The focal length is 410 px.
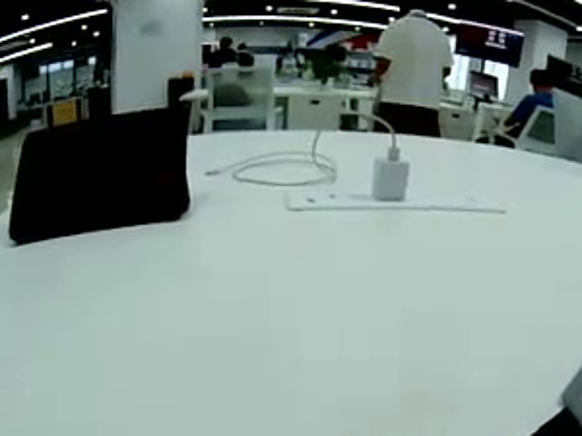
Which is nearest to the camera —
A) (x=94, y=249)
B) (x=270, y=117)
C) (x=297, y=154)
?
(x=94, y=249)

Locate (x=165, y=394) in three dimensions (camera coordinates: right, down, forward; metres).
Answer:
(-0.073, 0.093, 0.209)

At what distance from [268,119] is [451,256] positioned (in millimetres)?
2766

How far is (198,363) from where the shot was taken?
23.3cm

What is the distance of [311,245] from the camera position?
1.275ft

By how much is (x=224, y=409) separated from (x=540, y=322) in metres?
0.239

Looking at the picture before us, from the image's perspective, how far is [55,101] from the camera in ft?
17.721

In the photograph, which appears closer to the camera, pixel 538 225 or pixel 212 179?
pixel 538 225

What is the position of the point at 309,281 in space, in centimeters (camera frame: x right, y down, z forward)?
(1.4, 5.0, 32.4)

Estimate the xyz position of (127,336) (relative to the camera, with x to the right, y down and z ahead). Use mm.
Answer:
(-114, 73, 258)

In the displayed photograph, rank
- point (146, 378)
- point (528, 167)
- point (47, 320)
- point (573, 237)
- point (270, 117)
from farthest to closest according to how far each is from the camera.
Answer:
point (270, 117), point (528, 167), point (573, 237), point (47, 320), point (146, 378)

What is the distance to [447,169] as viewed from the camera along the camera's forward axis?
0.733 meters

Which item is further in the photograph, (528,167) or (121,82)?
(121,82)

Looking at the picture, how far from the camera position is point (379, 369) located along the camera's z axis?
225 millimetres

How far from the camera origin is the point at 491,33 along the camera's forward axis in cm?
353.1

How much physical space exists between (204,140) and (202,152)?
13.2cm

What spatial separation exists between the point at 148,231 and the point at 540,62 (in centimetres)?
678.9

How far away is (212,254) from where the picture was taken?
0.370 metres

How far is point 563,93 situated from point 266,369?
5.084ft

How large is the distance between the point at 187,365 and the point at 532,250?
0.373 meters

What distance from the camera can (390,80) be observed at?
3054 mm

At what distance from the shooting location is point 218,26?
6075 millimetres

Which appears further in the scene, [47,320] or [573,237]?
[573,237]
